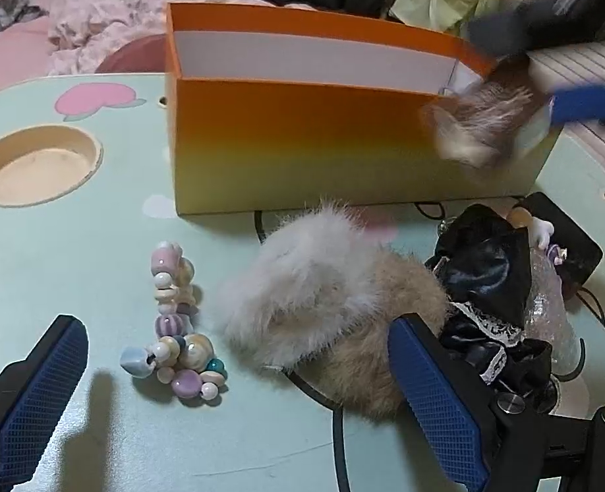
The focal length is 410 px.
### Give an estimate of the distance between point (176,413) and point (365,318). In m, please.
0.065 meters

### Where in the image do you see the orange-to-yellow box, and how far from the camera (in m)? Write "can't see it" for anything that's not in the picture.
(291,148), 0.166 meters

